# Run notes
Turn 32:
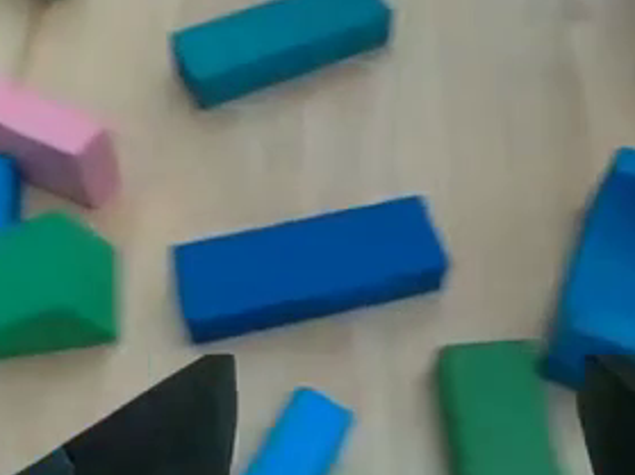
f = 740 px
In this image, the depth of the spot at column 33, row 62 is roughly 9.9 inches.
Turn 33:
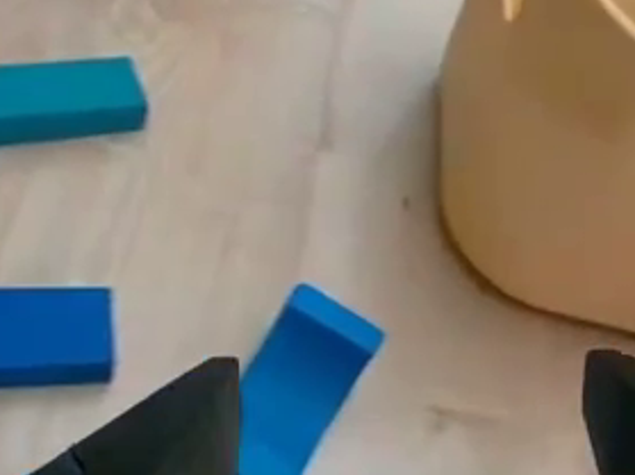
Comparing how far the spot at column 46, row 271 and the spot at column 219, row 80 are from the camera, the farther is the spot at column 219, row 80.
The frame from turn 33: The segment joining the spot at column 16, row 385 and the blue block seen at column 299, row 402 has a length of 3.0 inches.
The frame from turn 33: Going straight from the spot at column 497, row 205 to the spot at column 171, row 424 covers 7.1 inches.
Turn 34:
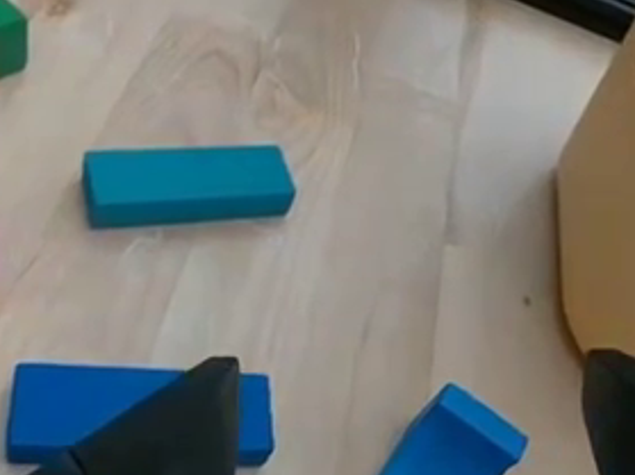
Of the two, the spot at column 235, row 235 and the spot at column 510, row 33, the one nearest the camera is the spot at column 235, row 235.
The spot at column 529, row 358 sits 10.8 inches from the camera.
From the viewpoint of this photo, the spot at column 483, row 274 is 11.5 inches away.
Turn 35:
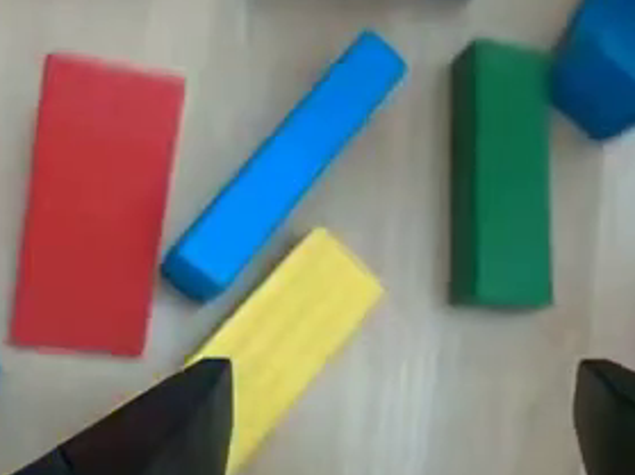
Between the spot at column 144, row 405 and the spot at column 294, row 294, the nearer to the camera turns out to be the spot at column 144, row 405.
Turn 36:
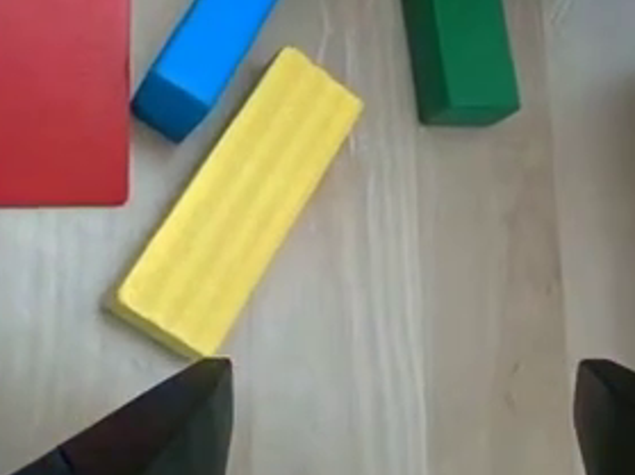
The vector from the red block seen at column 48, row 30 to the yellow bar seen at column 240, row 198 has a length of 2.0 inches.
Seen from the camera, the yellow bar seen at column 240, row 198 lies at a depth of 6.3 inches.
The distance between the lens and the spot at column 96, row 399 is 6.0 inches.
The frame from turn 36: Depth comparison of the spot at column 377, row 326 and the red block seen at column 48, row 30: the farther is the spot at column 377, row 326.
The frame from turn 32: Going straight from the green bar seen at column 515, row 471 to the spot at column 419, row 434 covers 1.1 inches.
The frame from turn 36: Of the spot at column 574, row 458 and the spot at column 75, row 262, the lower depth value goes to the spot at column 75, row 262.
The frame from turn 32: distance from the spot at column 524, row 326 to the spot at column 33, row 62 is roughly 7.2 inches
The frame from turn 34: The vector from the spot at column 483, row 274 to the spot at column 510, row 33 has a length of 7.2 inches.
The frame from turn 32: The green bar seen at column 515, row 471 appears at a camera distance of 6.4 inches.
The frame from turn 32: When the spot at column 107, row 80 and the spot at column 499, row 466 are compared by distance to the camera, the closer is the spot at column 499, row 466.
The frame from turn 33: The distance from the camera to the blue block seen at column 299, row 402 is 8.3 inches.
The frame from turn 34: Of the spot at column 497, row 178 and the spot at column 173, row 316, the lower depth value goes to the spot at column 173, row 316.
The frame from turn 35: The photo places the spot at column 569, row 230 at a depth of 8.5 inches.
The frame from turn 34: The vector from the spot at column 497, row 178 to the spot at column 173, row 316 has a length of 6.5 inches.
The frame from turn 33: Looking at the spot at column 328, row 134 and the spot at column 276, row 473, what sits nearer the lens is the spot at column 276, row 473.
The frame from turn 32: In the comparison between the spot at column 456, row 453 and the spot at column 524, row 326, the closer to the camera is the spot at column 456, row 453.
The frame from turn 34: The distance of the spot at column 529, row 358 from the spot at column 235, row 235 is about 4.6 inches.
